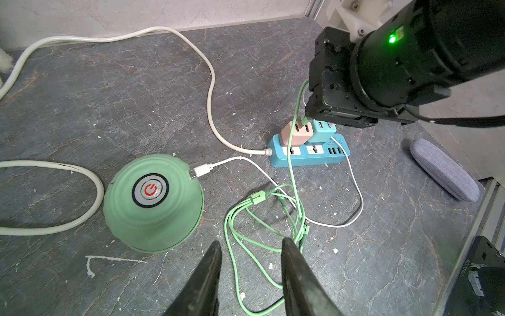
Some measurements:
**Question:** What's the spacing between the jaw tips and the blue power strip?
**Answer:** 11.0 inches.

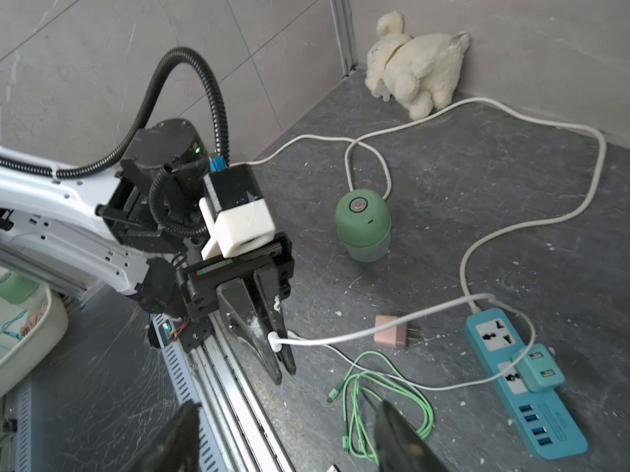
**Question:** What's the spacing between the jaw tips and the teal power strip?
**Answer:** 15.2 inches.

